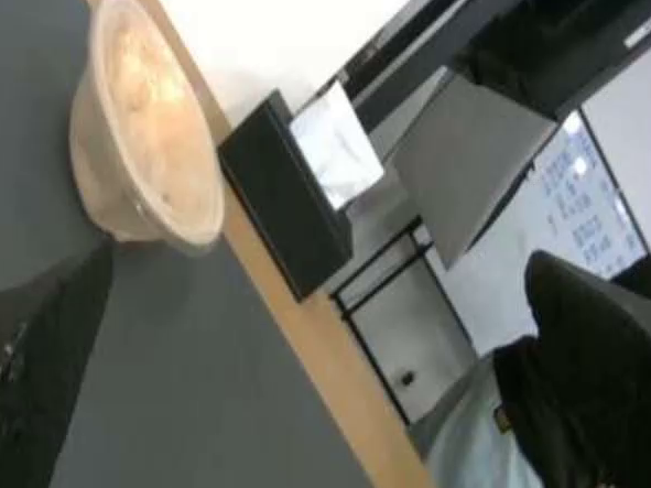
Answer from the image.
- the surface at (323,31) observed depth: 83.0 cm
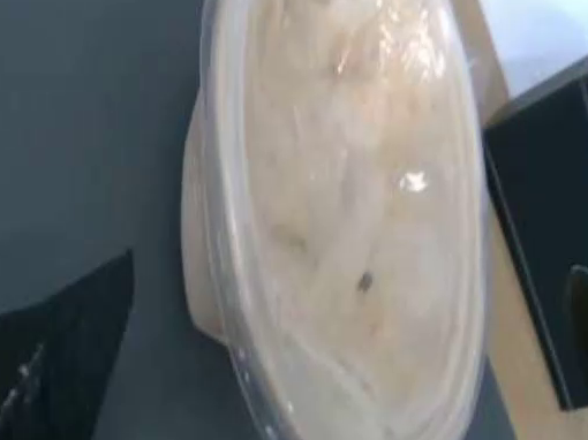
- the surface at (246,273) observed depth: 12.9 cm
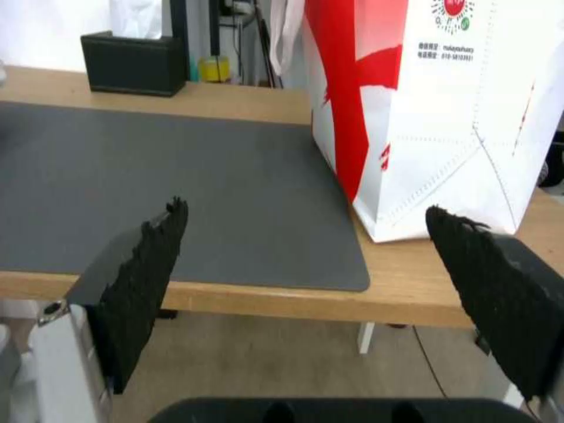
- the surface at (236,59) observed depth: 194.3 cm
